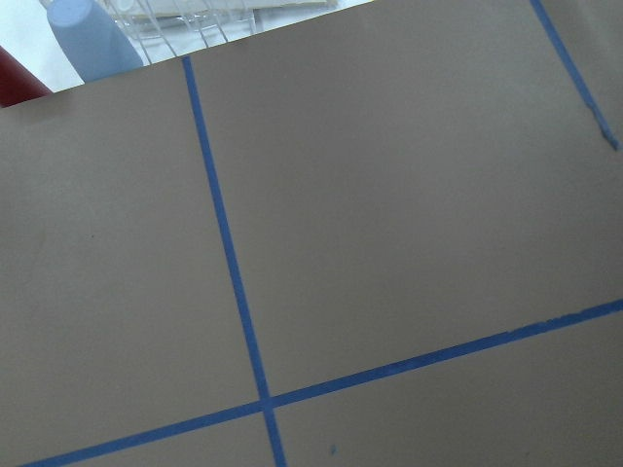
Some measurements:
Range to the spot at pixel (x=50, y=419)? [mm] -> 435
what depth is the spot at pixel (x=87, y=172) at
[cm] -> 50.2
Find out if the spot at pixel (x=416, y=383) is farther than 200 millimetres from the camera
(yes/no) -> Yes.
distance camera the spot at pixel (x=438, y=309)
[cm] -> 42.9
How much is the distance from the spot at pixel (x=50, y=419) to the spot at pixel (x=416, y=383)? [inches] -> 13.8
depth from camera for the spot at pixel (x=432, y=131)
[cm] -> 47.8
